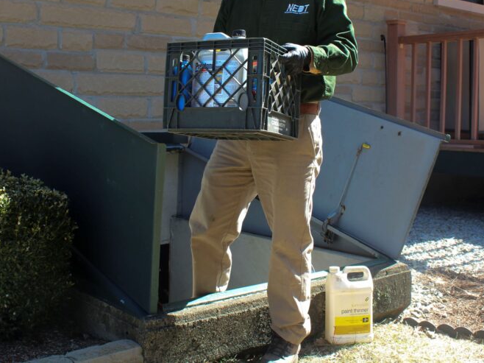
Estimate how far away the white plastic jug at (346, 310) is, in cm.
326.4
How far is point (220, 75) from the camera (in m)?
2.473
